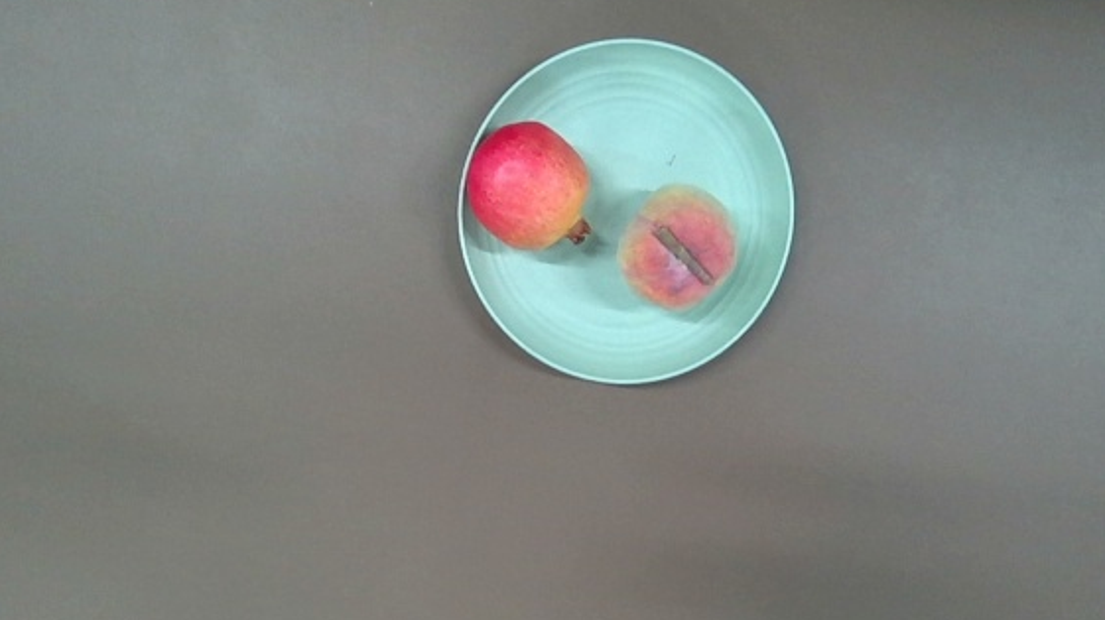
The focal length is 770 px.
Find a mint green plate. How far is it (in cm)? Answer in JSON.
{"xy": [654, 117], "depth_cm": 51.6}
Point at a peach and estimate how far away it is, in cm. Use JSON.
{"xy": [676, 252], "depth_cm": 47.3}
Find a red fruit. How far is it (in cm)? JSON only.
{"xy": [528, 184], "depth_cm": 45.9}
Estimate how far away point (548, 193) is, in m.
0.463
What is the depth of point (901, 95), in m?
0.517
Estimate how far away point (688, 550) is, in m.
0.590
